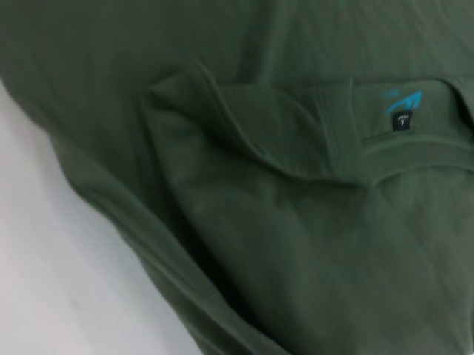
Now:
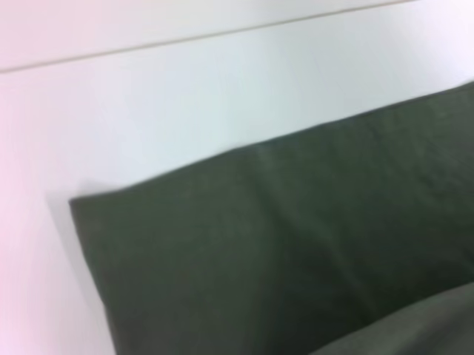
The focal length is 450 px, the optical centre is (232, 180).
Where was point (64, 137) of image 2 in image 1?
out of view
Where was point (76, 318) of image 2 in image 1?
out of view
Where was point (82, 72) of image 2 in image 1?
out of view
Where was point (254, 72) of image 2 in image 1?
out of view
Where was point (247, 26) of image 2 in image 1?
out of view
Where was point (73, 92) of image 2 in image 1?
out of view
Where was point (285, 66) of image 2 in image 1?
out of view
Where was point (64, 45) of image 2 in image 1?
out of view
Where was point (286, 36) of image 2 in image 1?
out of view
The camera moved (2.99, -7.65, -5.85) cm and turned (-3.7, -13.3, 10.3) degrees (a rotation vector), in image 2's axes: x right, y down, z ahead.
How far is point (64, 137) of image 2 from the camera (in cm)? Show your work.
In image 1: out of view, so can't triangulate
Depth by eye: about 31.4 cm
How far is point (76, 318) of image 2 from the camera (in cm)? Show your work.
In image 1: out of view, so can't triangulate
Depth by eye: about 27.9 cm
